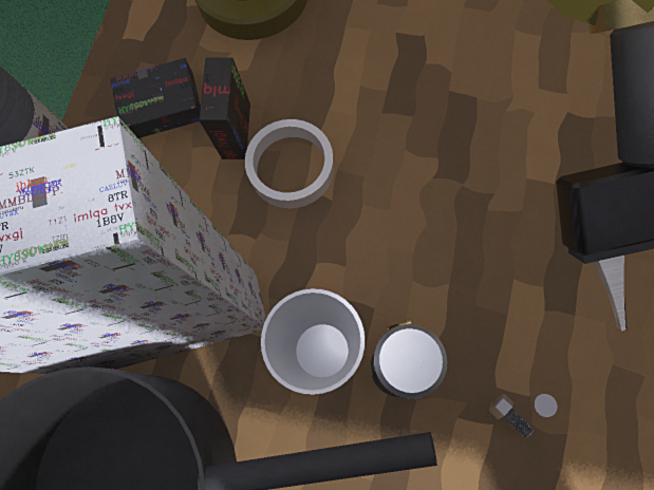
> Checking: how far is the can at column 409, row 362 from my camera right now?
Around 37.2 cm.
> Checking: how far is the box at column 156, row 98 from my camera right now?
Around 56.6 cm.
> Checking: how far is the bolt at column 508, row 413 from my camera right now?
Around 47.0 cm.
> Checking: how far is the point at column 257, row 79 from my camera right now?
Around 59.9 cm.
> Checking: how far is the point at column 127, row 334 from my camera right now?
Around 37.9 cm.
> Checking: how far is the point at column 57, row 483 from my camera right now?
Around 48.8 cm.
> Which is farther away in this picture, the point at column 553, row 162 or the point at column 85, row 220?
The point at column 553, row 162.
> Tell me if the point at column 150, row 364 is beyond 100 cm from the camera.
No.
